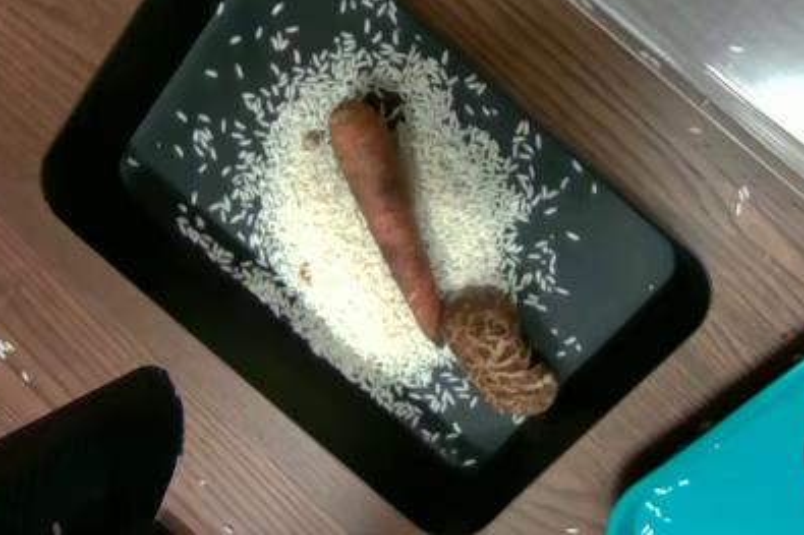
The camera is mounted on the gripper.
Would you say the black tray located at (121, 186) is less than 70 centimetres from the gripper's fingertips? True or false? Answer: True.
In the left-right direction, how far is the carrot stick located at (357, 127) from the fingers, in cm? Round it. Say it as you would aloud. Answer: Left: six centimetres.
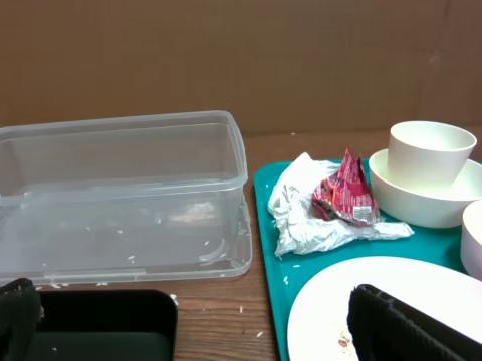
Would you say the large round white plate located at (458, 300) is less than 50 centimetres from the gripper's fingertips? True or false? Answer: True.
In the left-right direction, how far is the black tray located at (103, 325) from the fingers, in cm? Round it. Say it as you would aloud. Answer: Left: eight centimetres.
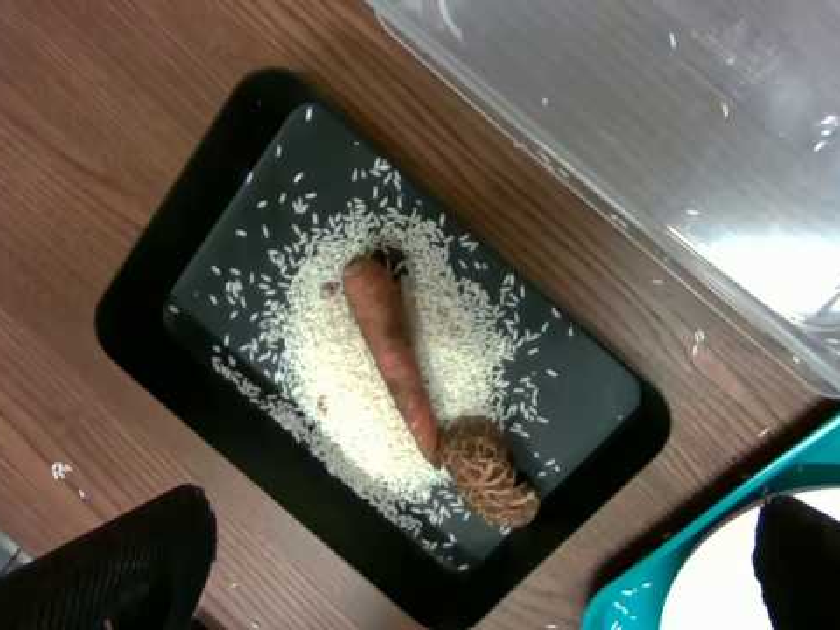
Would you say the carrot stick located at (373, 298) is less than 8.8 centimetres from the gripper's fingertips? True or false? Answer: False.
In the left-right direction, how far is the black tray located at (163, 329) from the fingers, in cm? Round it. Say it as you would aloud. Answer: Left: twenty centimetres.
